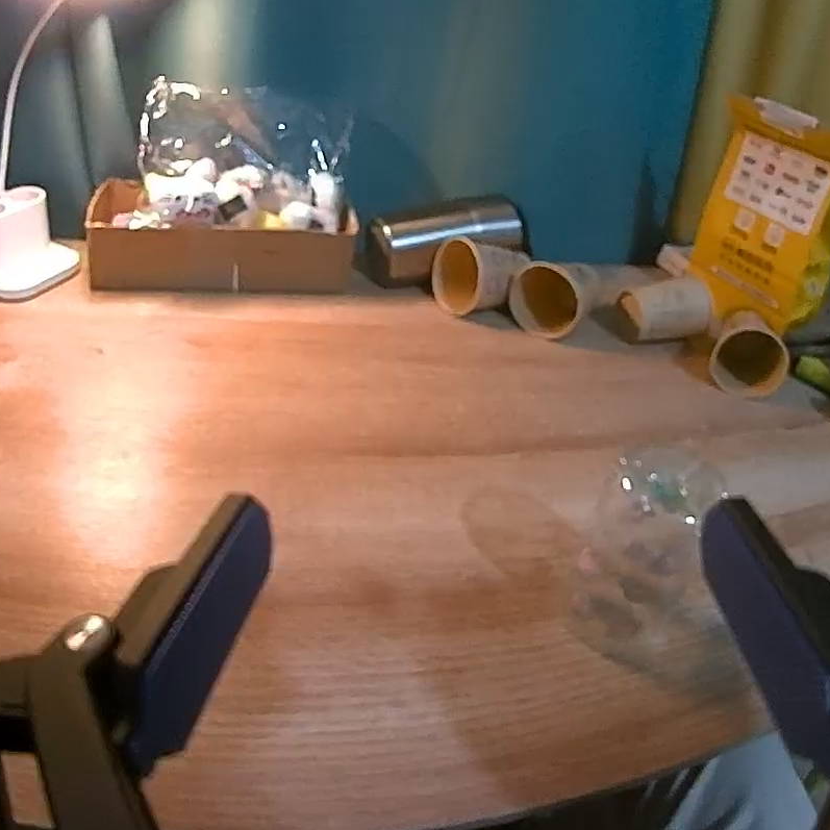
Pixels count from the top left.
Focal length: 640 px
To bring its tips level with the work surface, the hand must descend eighteen centimetres.
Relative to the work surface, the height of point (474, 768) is zero centimetres.
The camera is twenty-seven centimetres above the work surface.
